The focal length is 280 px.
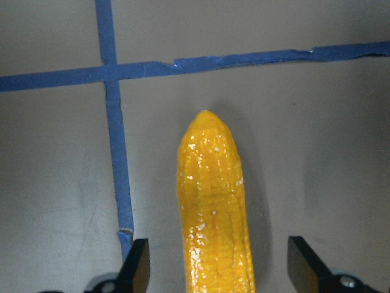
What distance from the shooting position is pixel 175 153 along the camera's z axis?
0.185 metres

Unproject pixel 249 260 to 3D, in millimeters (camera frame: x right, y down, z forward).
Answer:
(29, 67, 163)

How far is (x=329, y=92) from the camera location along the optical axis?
183 mm

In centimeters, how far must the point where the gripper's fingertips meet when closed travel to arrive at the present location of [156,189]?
5.6

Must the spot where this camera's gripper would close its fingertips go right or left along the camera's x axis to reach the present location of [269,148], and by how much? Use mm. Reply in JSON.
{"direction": "right", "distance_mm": 36}

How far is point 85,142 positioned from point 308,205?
153mm

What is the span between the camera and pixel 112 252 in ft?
0.625

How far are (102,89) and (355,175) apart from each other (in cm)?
17.6

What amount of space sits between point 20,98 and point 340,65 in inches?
8.20

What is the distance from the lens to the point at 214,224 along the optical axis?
0.156 meters

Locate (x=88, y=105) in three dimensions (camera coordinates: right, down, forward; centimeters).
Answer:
(-7.1, -2.5, 18.3)

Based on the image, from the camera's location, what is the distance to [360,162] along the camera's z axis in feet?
0.611

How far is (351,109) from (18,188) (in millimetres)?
226

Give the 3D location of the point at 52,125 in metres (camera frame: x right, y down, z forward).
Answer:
(-0.095, -0.012, 0.184)

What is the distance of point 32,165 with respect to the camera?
0.609 ft

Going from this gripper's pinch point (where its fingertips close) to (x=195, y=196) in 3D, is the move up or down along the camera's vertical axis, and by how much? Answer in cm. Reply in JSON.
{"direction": "up", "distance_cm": 3.1}

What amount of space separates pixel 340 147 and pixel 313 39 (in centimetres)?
7.2

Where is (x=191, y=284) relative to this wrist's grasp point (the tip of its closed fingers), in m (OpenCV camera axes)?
(-0.015, 0.020, 0.001)

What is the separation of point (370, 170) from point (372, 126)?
29 mm

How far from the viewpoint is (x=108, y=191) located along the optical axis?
18.7 cm

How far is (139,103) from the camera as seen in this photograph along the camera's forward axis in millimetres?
183

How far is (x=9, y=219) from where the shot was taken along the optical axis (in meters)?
0.188
